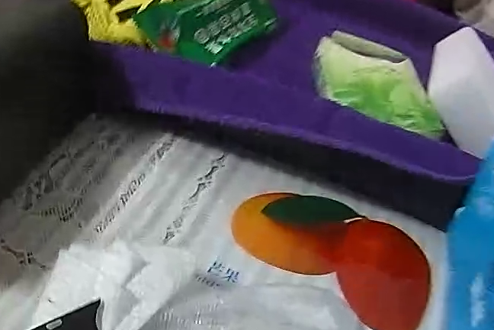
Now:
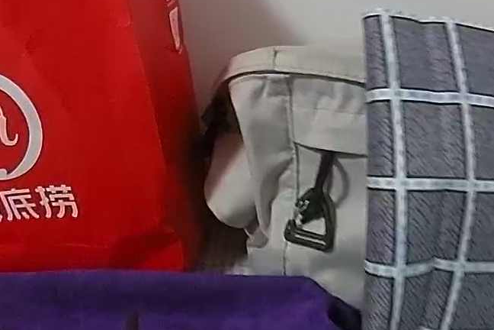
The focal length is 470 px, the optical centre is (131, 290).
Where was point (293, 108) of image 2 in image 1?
out of view
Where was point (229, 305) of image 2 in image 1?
hidden
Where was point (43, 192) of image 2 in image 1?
out of view
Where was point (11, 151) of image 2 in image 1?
out of view
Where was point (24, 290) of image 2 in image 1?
out of view
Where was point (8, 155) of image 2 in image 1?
out of view
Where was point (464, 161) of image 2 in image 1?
out of view
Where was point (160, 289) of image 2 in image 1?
[396, 6]
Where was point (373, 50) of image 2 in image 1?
out of view
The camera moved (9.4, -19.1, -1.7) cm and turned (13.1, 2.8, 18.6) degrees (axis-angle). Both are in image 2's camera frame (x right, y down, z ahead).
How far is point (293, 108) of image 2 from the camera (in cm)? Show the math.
Match in image 1: out of view, so can't triangulate
Depth by eye: about 25.3 cm
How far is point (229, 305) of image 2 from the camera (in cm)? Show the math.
Match in image 1: hidden, so can't triangulate
Depth by eye: about 31.1 cm
